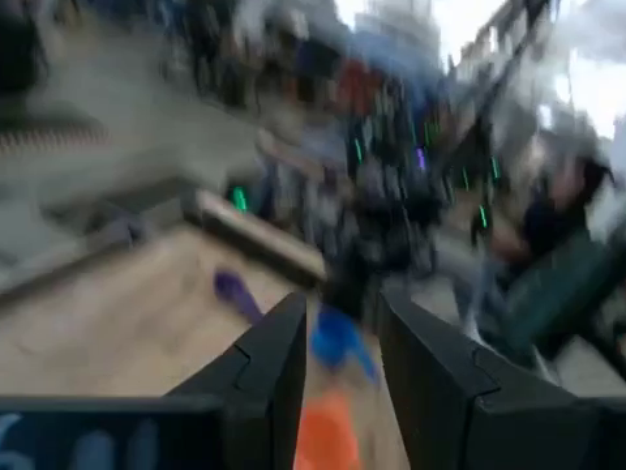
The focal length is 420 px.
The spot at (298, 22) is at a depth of 4.05 m.
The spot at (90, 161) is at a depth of 2.68 m.
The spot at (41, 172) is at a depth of 2.31 m.
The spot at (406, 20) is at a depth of 3.63 m.
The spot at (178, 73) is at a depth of 4.66 m.
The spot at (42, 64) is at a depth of 3.34 m.
